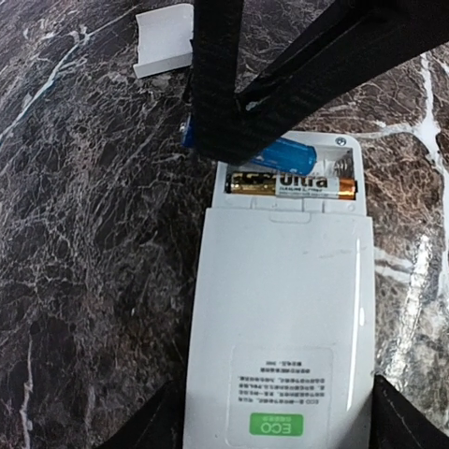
(1) Is the tool tip closer to the slick blue cylindrical battery or the light white plastic remote control?
A: the slick blue cylindrical battery
B: the light white plastic remote control
Solution: B
